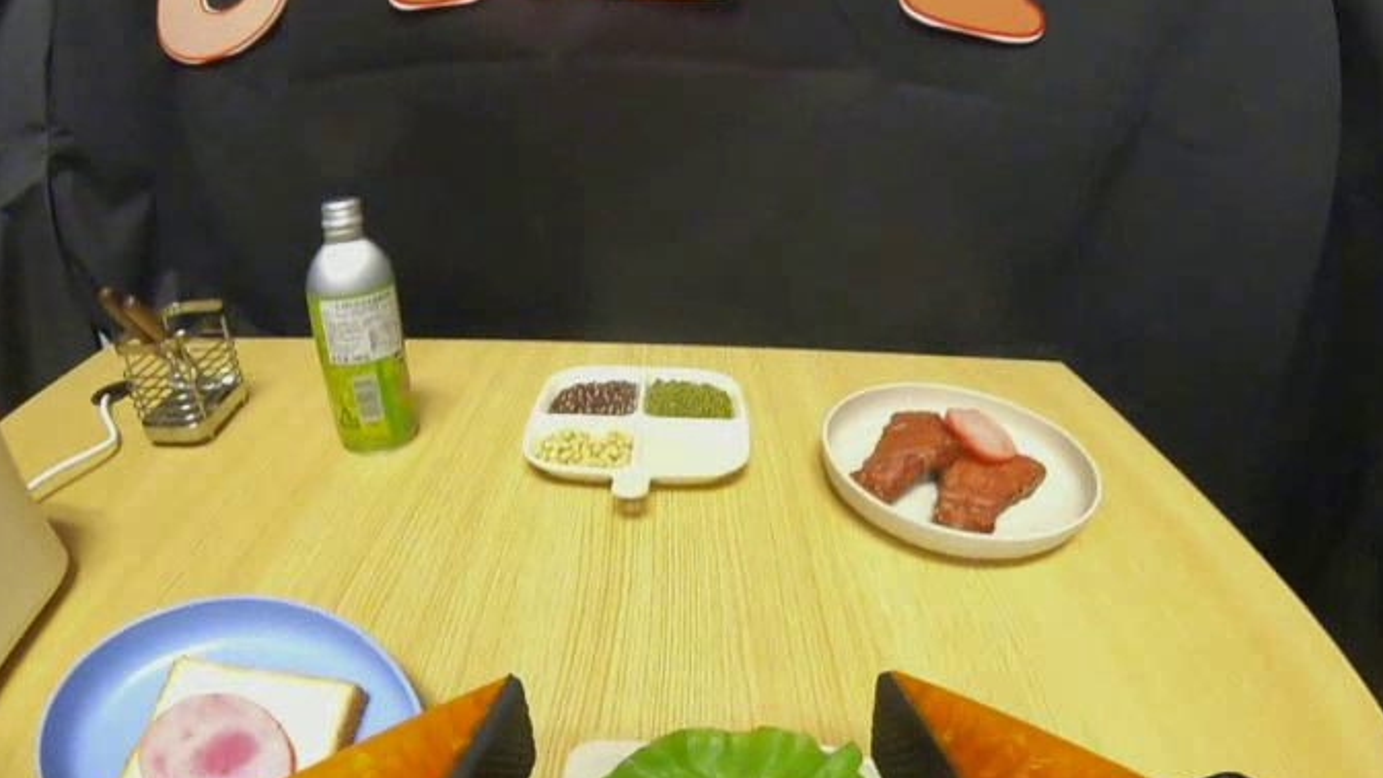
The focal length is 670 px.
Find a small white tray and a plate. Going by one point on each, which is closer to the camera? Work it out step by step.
Small white tray: pixel (688, 449), depth ≈ 46.2 cm
Plate: pixel (239, 630), depth ≈ 26.3 cm
Depths: 26.3 < 46.2
Closer to the camera: plate
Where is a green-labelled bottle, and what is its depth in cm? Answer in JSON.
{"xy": [348, 270], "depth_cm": 39.4}
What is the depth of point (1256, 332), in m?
0.627
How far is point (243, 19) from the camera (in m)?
0.523
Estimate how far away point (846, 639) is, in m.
0.321
